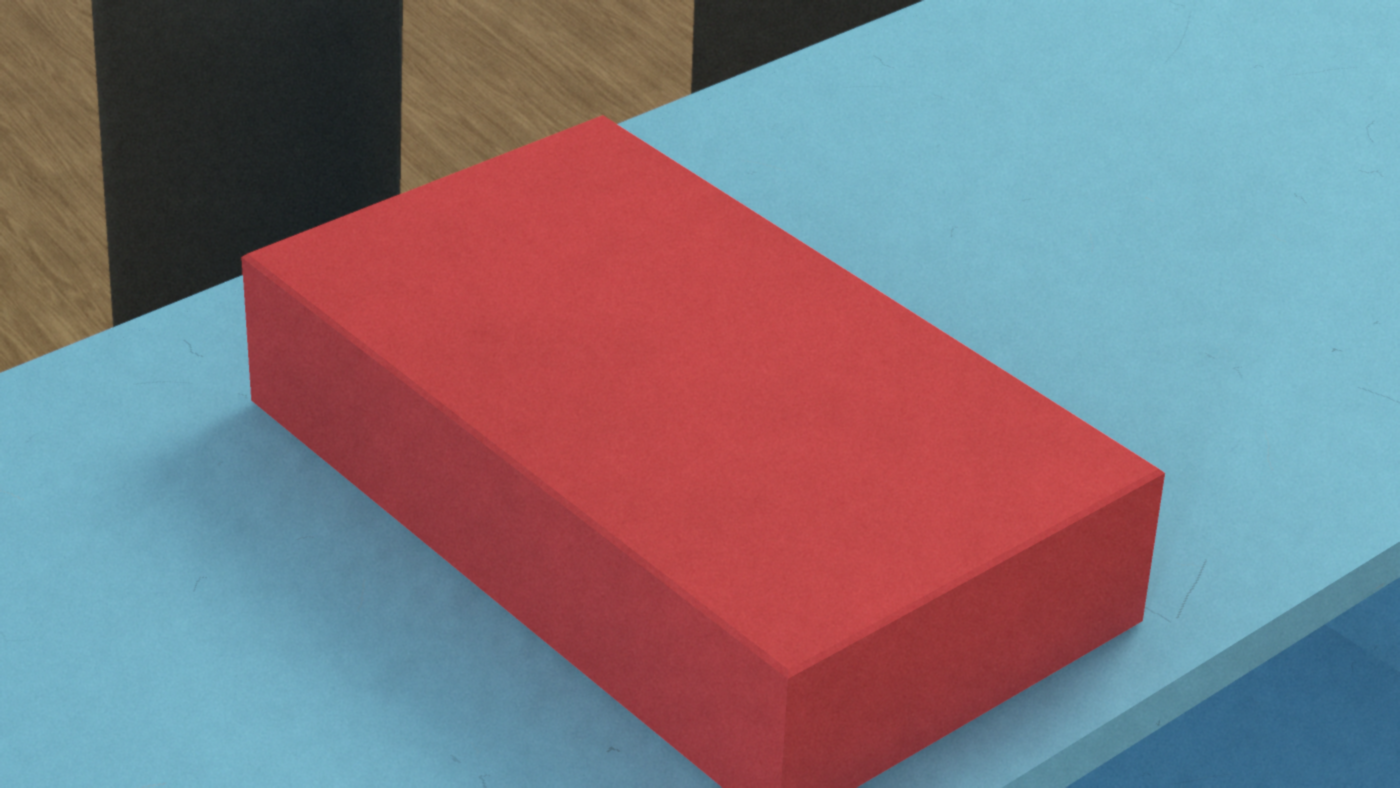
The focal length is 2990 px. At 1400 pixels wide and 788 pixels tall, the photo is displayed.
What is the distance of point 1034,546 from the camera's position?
465 mm

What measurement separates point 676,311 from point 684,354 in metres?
0.013

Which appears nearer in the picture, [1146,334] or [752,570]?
[752,570]

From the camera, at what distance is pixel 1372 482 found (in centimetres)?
53.4

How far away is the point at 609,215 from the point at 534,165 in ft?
0.072

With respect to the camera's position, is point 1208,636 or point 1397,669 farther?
point 1397,669

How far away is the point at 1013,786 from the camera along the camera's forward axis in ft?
1.535

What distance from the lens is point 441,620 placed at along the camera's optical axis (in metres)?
0.494

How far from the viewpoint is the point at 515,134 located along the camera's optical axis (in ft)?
9.253

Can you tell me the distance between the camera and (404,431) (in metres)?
0.501

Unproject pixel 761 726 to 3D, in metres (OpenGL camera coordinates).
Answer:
(0.009, -0.050, -0.447)

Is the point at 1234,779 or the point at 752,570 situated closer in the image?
the point at 752,570

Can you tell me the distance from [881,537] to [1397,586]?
0.378m

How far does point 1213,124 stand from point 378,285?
20.7 centimetres

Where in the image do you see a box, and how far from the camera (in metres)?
(701,456), 0.479 metres

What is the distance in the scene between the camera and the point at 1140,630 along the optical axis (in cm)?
49.8

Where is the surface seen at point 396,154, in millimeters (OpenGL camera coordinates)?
(-85, 67, -836)

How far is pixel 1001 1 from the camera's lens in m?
0.679
